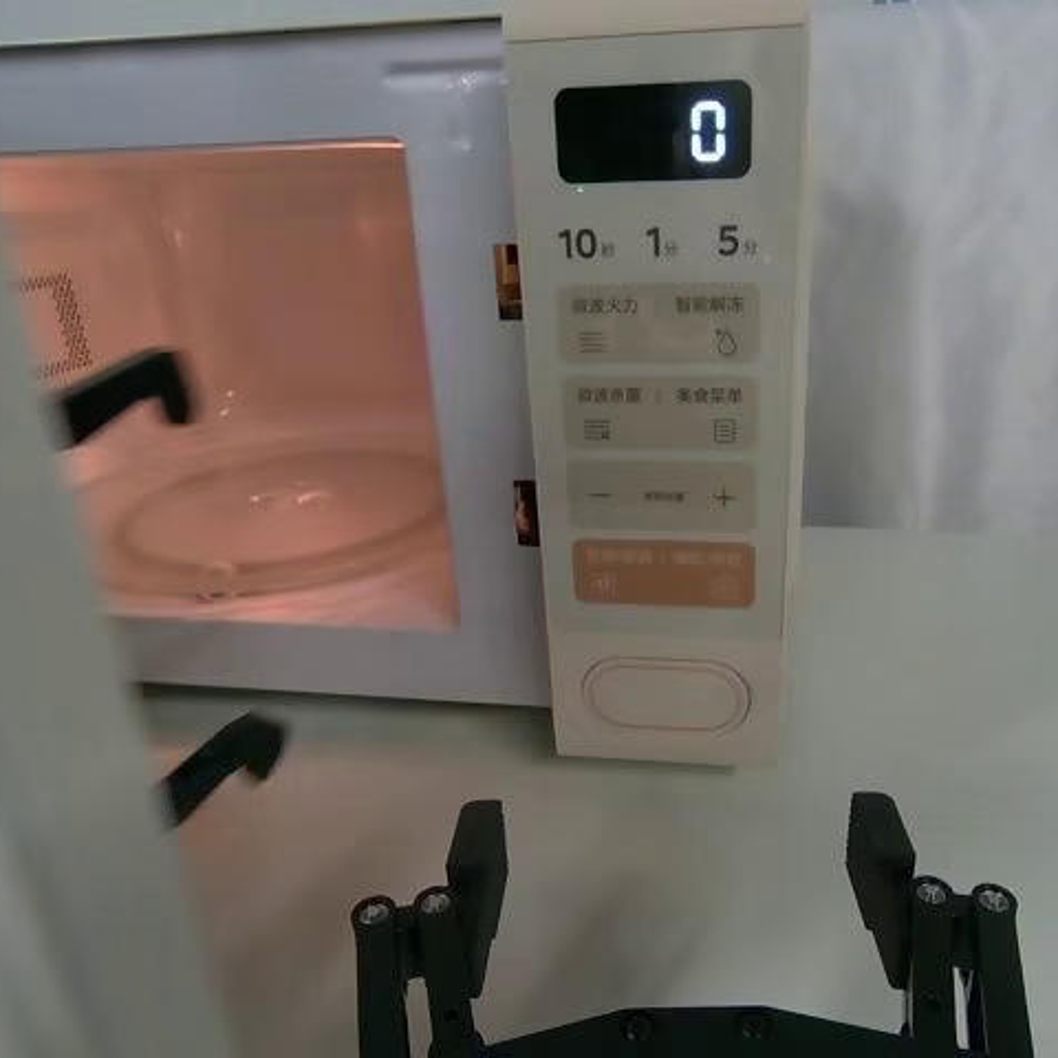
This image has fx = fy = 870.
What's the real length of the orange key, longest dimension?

5.8cm

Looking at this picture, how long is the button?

5.8cm

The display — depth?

23.1cm

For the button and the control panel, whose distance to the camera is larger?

the button

